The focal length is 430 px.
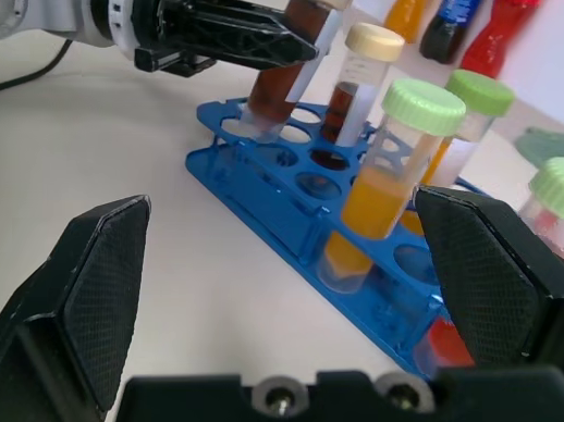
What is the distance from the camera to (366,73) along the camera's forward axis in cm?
26.5

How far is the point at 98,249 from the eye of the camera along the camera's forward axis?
0.070 metres

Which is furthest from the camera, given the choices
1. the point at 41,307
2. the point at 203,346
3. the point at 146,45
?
the point at 146,45

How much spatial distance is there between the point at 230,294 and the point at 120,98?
0.690ft

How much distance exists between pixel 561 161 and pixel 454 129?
0.040m

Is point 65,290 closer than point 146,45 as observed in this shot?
Yes

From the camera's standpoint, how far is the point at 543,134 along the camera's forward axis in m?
0.578

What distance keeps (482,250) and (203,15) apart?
0.198 m

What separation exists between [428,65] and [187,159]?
21.24 inches

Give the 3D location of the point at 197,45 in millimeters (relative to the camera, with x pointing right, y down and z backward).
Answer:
(-46, -92, -232)

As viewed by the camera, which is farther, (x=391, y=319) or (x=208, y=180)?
(x=208, y=180)

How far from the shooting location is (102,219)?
0.257ft

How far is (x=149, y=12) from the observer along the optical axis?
22.4 cm

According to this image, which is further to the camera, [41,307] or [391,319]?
[391,319]

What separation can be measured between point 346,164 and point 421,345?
0.121 m

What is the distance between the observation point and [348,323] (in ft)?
0.780

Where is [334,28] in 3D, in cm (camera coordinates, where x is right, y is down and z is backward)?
(2.8, -9.7, -22.8)

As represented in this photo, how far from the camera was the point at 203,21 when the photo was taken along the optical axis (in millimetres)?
222

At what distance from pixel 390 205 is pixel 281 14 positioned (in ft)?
0.384

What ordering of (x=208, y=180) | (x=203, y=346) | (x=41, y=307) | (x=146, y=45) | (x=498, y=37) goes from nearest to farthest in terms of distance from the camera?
(x=41, y=307)
(x=203, y=346)
(x=146, y=45)
(x=208, y=180)
(x=498, y=37)

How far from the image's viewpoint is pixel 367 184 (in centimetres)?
21.4

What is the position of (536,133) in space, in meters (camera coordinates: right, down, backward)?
(0.326, -0.100, -0.570)

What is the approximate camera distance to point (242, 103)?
0.304 metres
